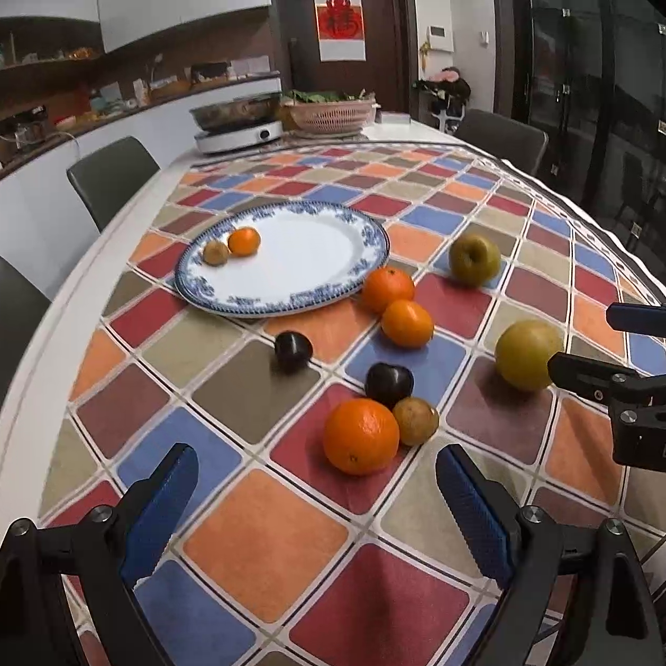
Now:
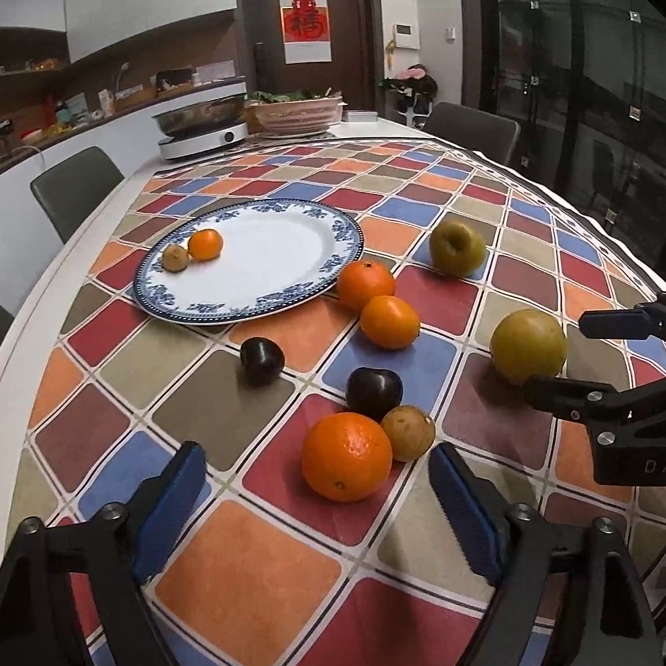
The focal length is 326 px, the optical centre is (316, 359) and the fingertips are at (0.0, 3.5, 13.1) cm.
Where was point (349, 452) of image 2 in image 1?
[363, 431]
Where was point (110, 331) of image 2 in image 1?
[151, 317]
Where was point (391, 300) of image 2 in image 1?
[410, 305]
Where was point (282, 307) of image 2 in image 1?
[313, 305]
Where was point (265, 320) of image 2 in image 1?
[297, 316]
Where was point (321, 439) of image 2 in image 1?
[340, 420]
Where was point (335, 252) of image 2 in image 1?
[363, 256]
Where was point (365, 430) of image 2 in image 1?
[378, 414]
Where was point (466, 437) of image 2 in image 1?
[467, 430]
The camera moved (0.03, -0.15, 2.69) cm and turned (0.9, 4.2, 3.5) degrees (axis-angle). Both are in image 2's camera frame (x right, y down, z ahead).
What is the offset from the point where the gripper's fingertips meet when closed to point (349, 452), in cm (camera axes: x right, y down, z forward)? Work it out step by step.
In image 1: (363, 431)
Lens distortion: small
Without the rotation = (363, 431) rotated by (-0.9, -4.2, -3.5) degrees = (343, 433)
Parallax in y = 433 - 452 = -19 px
Pixels from centre = 433 - 359 = 74 px
Depth = (focal length * move down - pixels from centre * move ahead) / parallax = (326 * (-0.15) - 74 * 2.69) / (-19) = (-48.9 - 199.06) / (-19) = -247.96 / (-19) = 13.1 cm
Right of the camera: about 1.3 cm
Down from the camera: about 3.9 cm
From the fingertips = (right, down, depth) - fingertips = (1.3, 3.9, 13.1) - (0.0, 3.5, 13.1) = (1.3, 0.4, 0.0) cm
Between the fingers? yes
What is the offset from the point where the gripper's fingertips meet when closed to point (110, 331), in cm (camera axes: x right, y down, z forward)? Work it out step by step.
In image 1: (151, 317)
Lens distortion: too large to triangulate
Estimated depth: about 23.9 cm
Right of the camera: about -17.8 cm
Down from the camera: about -2.4 cm
From the fingertips = (right, down, depth) - fingertips = (-17.8, -2.4, 23.9) - (0.0, 3.5, 13.1) = (-17.8, -5.9, 10.8) cm
Between the fingers? no
